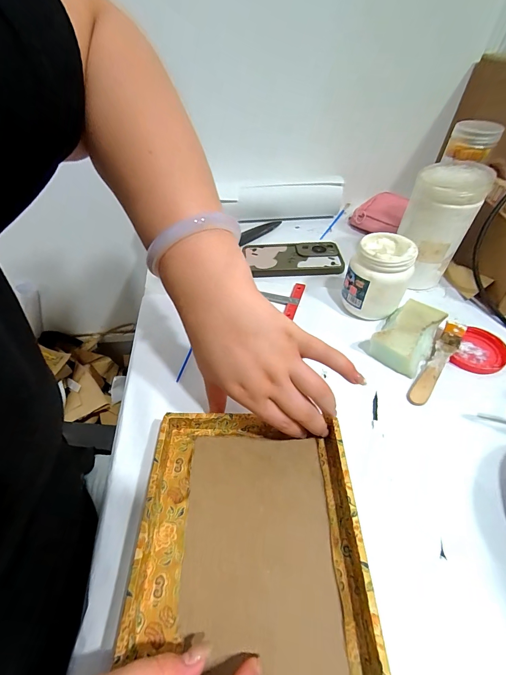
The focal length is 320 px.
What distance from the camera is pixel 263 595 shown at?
0.224m

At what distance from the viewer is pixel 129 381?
1.194 feet

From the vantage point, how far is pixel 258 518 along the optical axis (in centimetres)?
26.3

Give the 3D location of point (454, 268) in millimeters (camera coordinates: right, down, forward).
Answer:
(313, -105, 519)

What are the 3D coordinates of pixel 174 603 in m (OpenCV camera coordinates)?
(-0.059, 0.199, 0.220)

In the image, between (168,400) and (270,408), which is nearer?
(270,408)

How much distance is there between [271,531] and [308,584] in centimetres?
4.4

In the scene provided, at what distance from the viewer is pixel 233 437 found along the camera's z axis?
1.036ft

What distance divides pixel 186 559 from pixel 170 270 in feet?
0.760

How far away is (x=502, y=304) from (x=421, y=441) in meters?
0.254

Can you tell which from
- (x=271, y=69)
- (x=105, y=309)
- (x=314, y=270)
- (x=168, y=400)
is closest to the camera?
(x=168, y=400)

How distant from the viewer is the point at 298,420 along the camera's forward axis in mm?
271

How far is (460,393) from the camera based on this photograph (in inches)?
14.19

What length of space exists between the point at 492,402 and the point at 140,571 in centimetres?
38.2

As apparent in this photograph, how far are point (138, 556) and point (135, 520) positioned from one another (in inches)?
1.86

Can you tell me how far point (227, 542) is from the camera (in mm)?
250

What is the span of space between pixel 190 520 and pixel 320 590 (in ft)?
0.374

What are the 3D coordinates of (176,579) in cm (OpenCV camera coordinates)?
(-6.0, 18.9, 23.0)

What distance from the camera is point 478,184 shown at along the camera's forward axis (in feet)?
1.307

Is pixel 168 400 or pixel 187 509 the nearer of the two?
pixel 187 509

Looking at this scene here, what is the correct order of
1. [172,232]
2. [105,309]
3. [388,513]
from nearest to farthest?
[172,232], [388,513], [105,309]

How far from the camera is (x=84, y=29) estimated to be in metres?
0.250

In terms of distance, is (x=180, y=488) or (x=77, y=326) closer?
(x=180, y=488)
